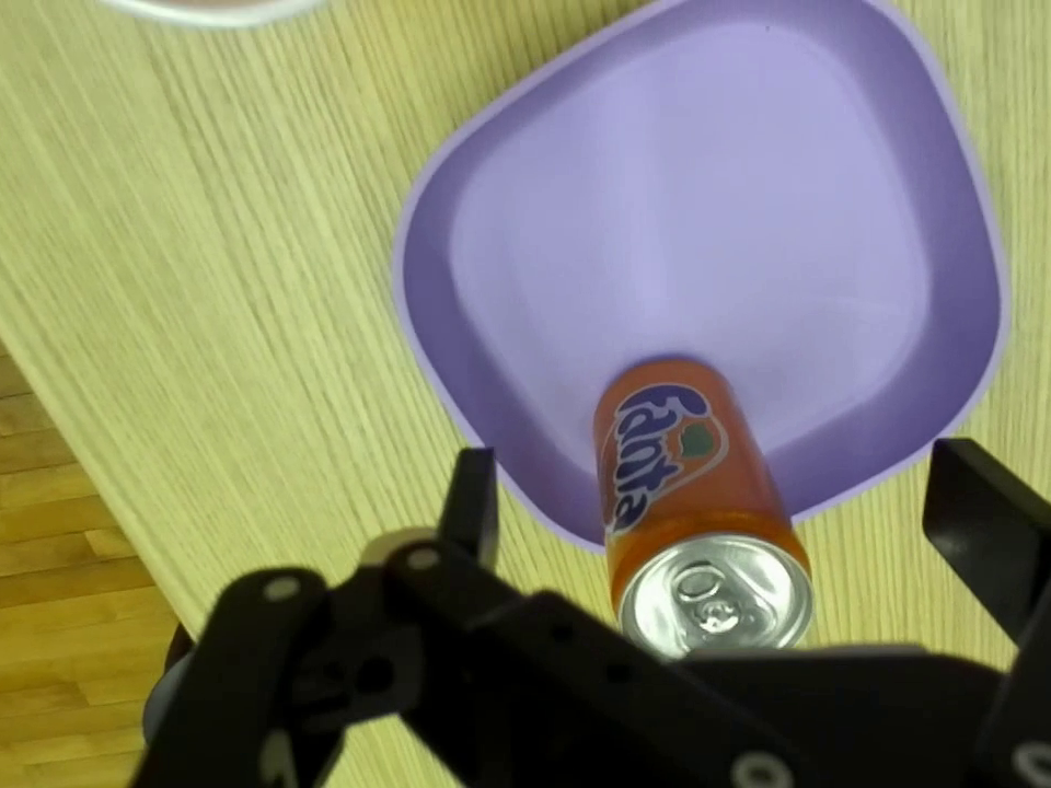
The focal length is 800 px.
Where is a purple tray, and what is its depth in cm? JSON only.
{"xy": [699, 208], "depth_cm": 27.4}
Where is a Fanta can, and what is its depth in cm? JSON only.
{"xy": [692, 470], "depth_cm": 24.0}
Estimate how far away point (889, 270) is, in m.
0.280
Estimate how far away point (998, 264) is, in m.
0.259
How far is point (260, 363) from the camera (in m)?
0.306
